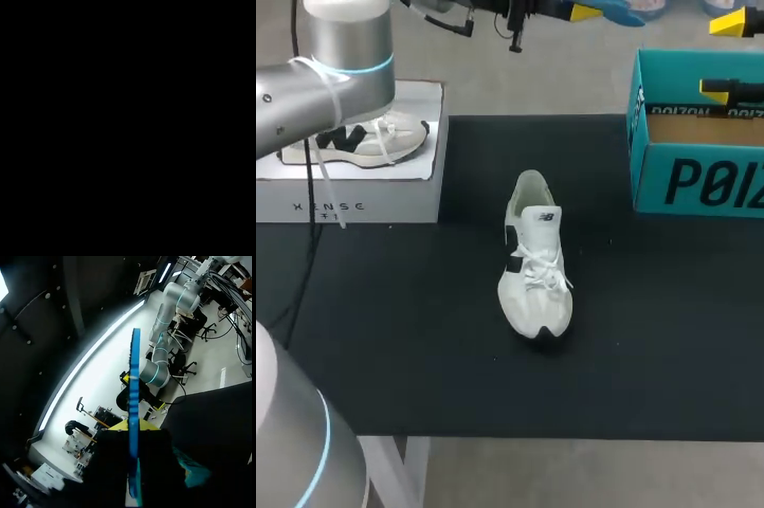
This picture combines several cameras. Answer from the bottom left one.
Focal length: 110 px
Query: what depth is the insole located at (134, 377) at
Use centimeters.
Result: 8.1
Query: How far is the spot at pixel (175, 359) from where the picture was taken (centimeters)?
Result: 250.0
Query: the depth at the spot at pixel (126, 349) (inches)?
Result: 131.2
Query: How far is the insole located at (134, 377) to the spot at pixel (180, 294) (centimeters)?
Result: 53.4
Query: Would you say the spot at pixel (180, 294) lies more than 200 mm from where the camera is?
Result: Yes
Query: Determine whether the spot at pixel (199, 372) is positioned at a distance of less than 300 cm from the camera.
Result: Yes
